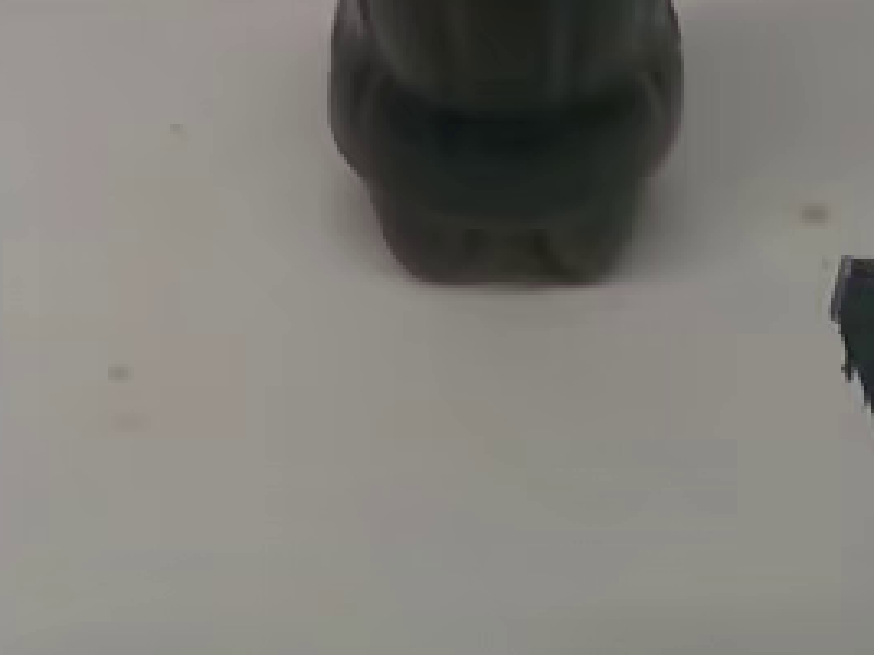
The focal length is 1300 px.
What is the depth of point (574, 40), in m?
0.19
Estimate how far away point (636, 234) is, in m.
0.22
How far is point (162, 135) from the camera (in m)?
0.26
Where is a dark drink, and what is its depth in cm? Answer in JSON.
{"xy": [502, 31], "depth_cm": 19.0}
